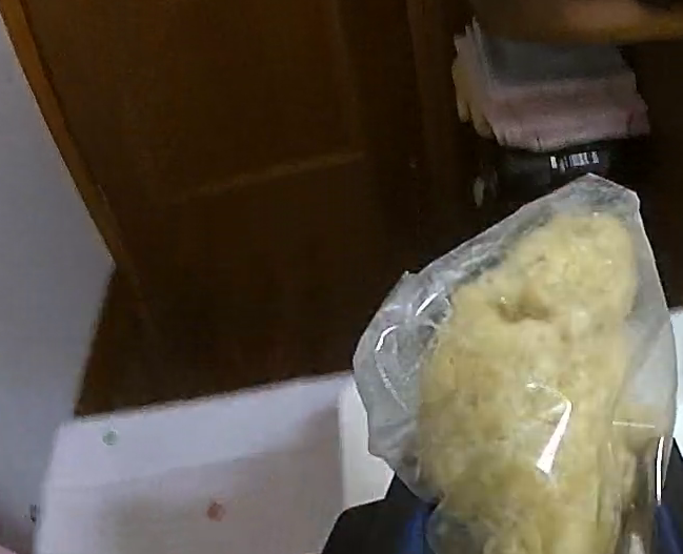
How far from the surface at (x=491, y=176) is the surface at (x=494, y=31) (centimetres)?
42.1

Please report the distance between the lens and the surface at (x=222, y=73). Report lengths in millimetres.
1327

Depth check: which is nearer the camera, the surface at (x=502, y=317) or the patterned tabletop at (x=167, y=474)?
surface at (x=502, y=317)

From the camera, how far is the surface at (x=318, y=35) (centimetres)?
127.2

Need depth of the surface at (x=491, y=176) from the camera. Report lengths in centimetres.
114.8

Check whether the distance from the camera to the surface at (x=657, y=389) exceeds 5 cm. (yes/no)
yes

